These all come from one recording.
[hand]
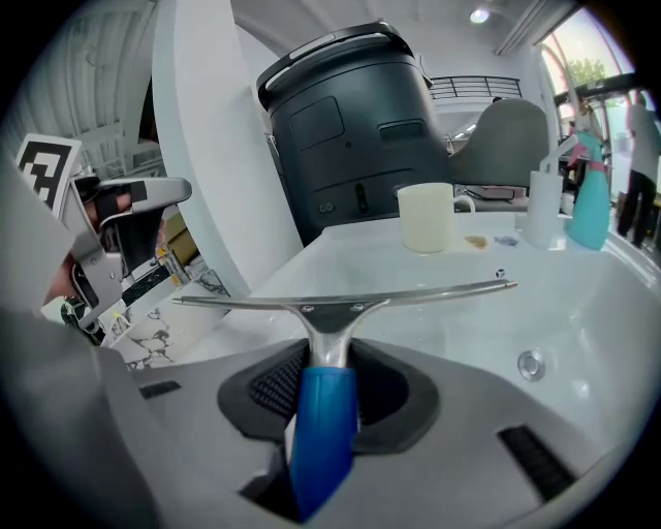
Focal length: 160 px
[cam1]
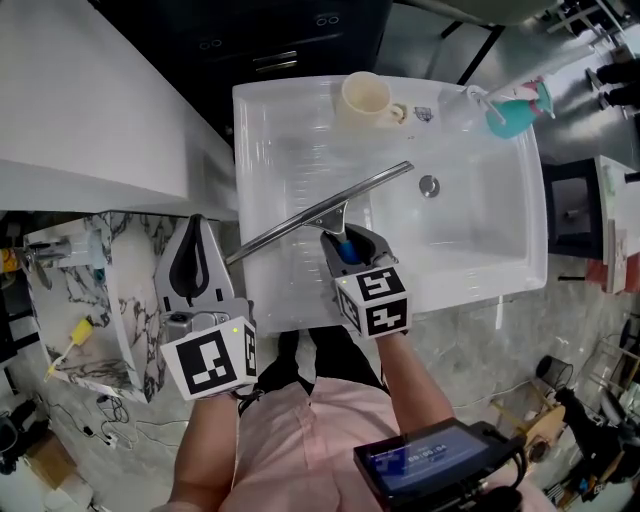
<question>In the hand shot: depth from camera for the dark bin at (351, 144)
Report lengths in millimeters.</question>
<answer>The range from the camera to the dark bin at (351, 144) is 351 mm.</answer>
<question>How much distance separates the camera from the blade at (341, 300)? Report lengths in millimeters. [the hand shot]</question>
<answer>The blade at (341, 300) appears at a camera distance of 117 mm.</answer>
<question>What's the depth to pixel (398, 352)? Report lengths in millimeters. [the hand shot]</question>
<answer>Along the camera's viewing axis, pixel (398, 352) is 78 mm out.</answer>
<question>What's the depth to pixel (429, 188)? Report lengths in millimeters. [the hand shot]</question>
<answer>Seen from the camera, pixel (429, 188) lies at a depth of 213 mm.</answer>
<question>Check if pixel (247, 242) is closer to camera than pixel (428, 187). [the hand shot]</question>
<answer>no</answer>
